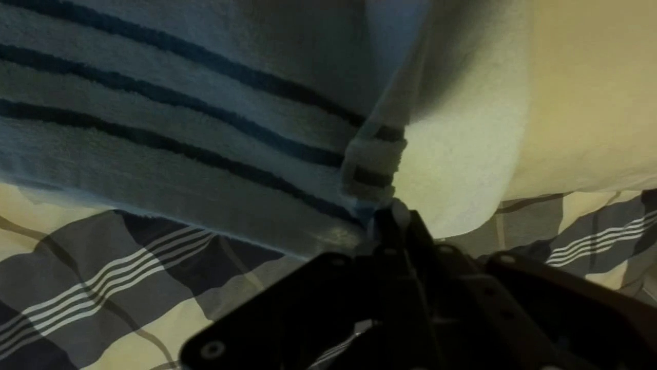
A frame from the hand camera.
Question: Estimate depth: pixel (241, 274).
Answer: 16.8 in

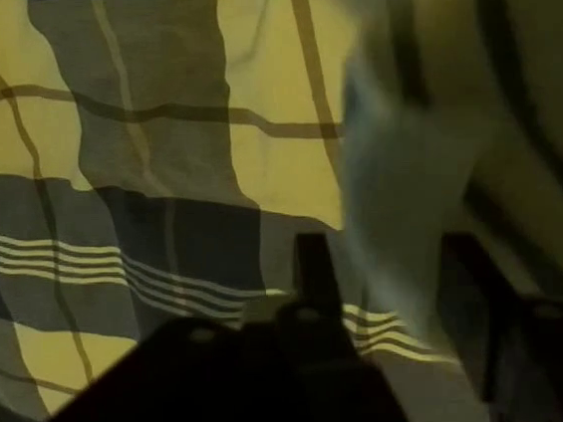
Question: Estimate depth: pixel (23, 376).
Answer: 28.6 in

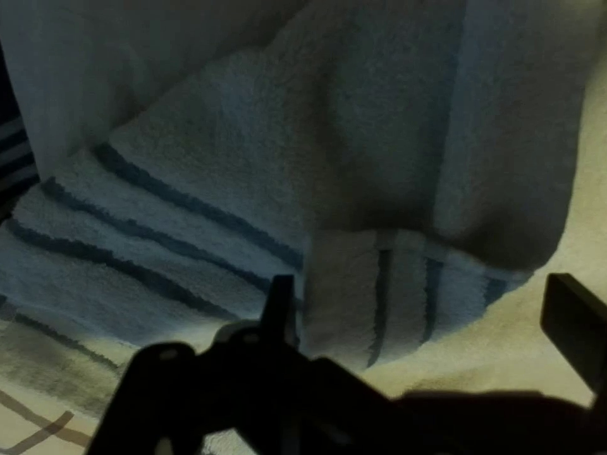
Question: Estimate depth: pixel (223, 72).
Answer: 6.4 in

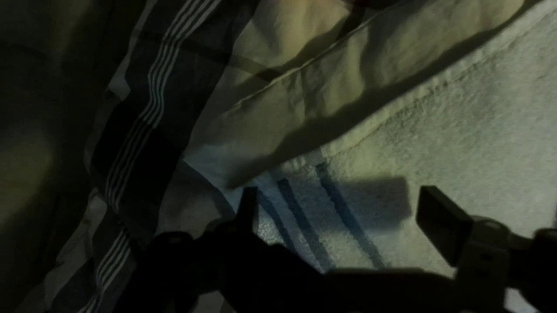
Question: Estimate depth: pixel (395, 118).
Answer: 6.5 in

